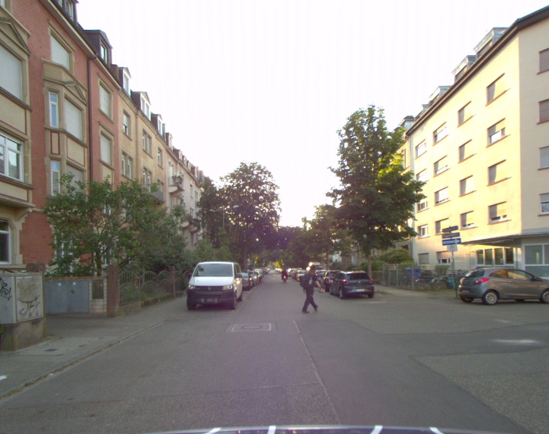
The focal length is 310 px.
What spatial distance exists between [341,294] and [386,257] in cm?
1887

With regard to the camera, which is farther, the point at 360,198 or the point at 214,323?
the point at 360,198

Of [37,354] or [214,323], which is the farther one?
[214,323]

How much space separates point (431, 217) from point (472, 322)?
24.3 metres

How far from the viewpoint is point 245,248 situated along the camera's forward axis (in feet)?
137

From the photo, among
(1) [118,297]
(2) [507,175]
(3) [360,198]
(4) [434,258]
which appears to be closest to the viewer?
(1) [118,297]

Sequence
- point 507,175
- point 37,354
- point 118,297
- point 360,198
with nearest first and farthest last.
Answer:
point 37,354 → point 118,297 → point 360,198 → point 507,175

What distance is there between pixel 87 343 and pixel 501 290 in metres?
14.1

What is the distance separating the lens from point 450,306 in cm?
1263

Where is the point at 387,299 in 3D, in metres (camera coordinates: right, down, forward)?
(5.83, 4.29, 15.71)

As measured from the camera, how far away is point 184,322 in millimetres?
10062

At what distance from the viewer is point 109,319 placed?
9930 millimetres

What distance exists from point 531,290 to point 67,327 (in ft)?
53.6

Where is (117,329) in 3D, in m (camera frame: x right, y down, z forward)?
(-4.55, 3.24, 8.63)

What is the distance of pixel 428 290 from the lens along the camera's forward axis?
1920cm

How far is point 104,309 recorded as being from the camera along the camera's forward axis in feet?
33.0

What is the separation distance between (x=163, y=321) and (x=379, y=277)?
19879mm

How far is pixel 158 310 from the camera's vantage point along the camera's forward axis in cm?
1268

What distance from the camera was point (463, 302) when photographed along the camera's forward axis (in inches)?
522

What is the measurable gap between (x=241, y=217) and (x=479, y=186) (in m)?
23.4

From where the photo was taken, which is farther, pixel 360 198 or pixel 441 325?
pixel 360 198

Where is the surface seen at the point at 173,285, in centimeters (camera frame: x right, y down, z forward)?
(-543, 371, 1646)

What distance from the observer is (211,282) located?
12.0 metres
